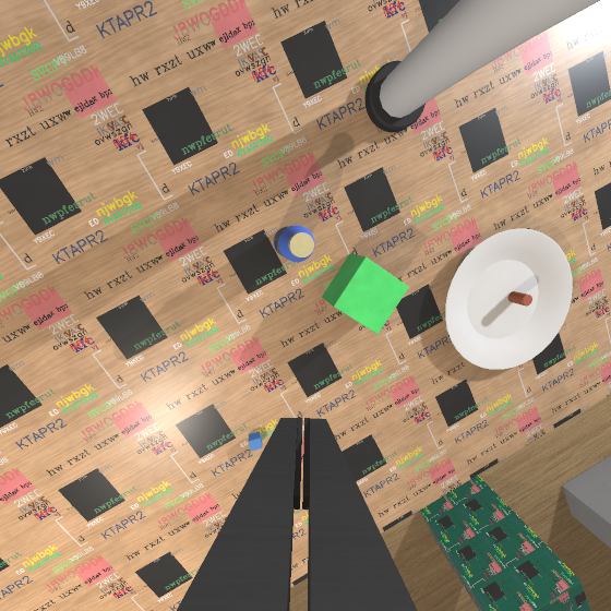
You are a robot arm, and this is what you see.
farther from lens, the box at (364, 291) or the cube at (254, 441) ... the cube
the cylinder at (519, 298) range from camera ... 58.2 cm
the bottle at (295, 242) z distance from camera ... 39.8 cm
